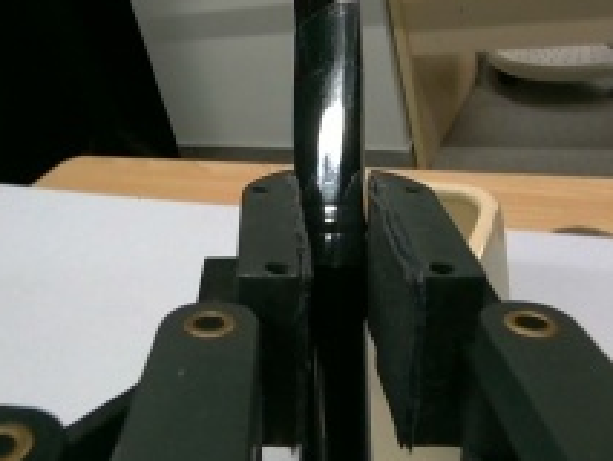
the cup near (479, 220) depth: 0.23 m
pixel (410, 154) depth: 1.64 m
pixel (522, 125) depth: 1.77 m
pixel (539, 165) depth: 1.60 m
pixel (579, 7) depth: 1.28 m
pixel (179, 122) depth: 1.93 m
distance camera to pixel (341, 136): 0.10 m
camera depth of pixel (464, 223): 0.24 m
